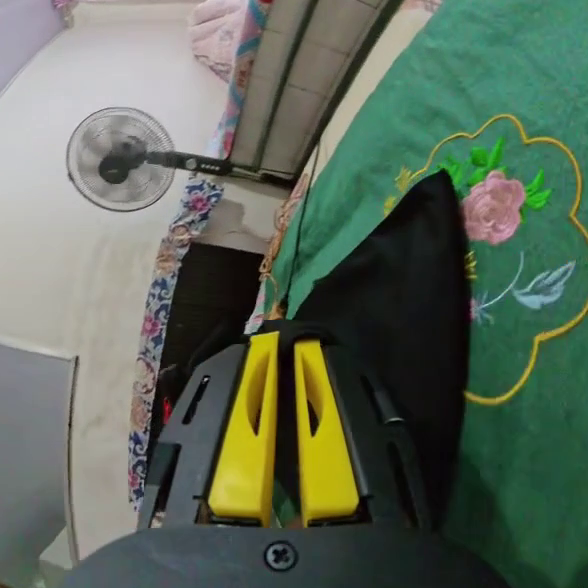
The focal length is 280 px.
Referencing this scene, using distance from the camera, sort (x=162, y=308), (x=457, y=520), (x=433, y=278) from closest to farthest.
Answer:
(x=457, y=520) < (x=433, y=278) < (x=162, y=308)

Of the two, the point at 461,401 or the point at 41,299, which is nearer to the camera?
the point at 461,401

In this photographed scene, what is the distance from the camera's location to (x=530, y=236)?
0.185 m

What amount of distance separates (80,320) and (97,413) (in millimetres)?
599

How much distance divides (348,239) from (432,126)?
10.82 inches

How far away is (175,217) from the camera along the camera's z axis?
168.2 centimetres

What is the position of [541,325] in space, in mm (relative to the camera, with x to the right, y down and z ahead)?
(180, 15, 158)

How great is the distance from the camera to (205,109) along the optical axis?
6.665 feet

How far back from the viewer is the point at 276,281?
3.779ft

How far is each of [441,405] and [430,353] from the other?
0.168 feet

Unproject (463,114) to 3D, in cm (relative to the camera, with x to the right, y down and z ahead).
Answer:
(20.1, -22.5, 27.4)

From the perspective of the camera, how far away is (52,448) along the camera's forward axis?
1.248 meters

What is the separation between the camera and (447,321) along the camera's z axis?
0.243m

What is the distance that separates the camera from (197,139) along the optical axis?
195.4cm

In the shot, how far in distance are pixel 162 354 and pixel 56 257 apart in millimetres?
1048

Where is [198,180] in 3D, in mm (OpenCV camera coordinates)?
(-619, -763, 1751)

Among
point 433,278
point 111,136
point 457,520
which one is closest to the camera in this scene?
point 457,520

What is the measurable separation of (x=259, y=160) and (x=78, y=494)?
100.25 inches

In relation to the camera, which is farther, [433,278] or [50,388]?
[50,388]

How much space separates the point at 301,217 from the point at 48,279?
5.740 feet

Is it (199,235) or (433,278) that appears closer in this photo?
(433,278)

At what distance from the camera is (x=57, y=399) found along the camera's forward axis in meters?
1.337

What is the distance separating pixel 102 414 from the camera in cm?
140.6
